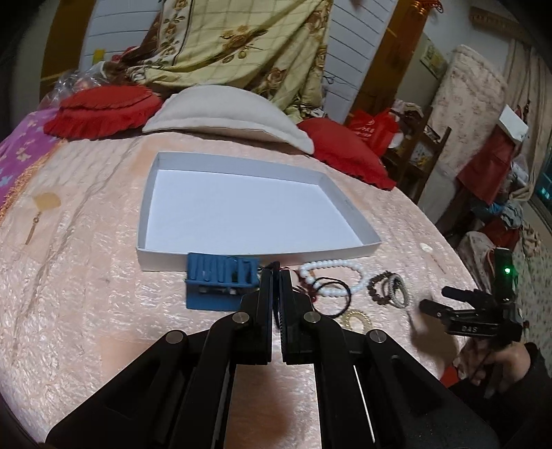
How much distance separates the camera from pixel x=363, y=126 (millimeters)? approx. 1174 millimeters
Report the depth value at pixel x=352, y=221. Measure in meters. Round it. approx. 0.36 meters
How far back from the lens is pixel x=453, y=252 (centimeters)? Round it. approx. 47 centimeters
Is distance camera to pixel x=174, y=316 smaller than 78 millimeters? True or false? false
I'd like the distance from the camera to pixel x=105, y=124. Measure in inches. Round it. approx. 12 inches
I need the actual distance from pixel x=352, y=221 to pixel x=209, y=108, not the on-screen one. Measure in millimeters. approx. 393 millimeters
